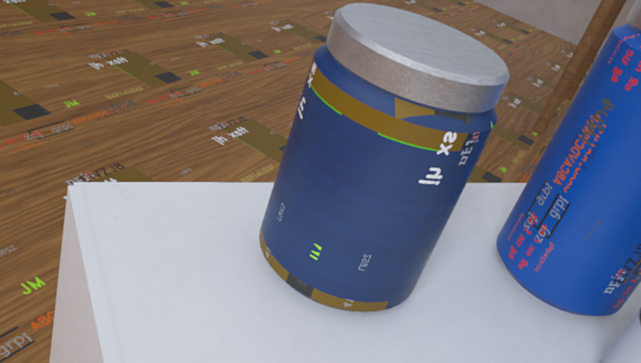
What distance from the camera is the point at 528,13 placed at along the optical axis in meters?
2.56

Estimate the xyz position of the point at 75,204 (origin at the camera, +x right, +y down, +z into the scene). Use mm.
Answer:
(-111, 10, 278)

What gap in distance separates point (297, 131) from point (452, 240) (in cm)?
14.0

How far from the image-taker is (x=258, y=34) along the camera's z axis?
1473 mm

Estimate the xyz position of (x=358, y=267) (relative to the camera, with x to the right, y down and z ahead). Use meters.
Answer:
(0.016, 0.035, 0.252)

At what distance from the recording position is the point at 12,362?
55.0 centimetres

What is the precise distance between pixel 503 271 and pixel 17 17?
1.12m

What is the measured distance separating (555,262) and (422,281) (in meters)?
0.07

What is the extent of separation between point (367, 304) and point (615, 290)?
0.14 meters

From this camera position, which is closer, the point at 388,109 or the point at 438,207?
the point at 388,109

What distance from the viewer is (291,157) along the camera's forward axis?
0.26m

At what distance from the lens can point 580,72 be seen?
175.2 cm

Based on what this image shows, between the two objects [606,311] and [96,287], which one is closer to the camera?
[96,287]

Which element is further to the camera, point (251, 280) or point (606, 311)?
point (606, 311)

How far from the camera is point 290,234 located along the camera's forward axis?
0.851ft

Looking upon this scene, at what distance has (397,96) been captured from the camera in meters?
0.22

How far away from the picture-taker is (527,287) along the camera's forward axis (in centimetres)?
32.4
